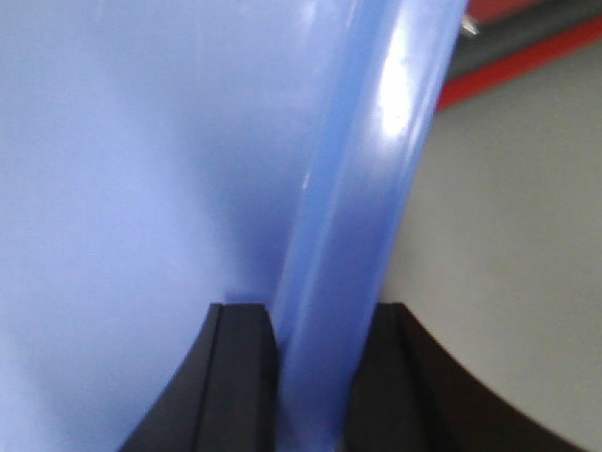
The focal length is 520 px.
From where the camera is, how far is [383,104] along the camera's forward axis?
9.3cm

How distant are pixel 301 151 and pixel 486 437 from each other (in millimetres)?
76

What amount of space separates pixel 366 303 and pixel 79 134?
0.081 m

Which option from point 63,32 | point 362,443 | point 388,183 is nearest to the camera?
point 362,443

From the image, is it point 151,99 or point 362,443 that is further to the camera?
point 151,99

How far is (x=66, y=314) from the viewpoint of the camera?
0.441 ft

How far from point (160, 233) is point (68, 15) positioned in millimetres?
56

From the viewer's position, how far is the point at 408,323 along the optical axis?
0.099 metres

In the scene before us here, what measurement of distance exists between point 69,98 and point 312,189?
0.205 ft

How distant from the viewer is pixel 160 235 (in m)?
0.130

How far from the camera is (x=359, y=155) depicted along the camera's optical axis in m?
0.095

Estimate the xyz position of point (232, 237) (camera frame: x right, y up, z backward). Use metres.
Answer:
(-0.017, -0.003, -0.130)

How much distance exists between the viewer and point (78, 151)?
0.126 m

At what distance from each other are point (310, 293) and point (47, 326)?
79 millimetres

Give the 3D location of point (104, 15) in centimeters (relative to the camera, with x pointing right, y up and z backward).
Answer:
(-4.6, 4.9, -11.9)

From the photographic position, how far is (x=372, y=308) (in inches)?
3.79

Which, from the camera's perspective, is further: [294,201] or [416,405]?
[294,201]

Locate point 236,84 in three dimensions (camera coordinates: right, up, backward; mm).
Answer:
(-15, 34, -120)

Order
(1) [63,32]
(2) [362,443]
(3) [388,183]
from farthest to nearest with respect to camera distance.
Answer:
(1) [63,32] > (3) [388,183] > (2) [362,443]

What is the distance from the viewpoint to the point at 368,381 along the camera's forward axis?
8.6cm

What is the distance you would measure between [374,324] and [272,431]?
0.088ft

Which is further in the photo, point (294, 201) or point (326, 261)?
point (294, 201)

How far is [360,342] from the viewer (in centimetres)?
9.3
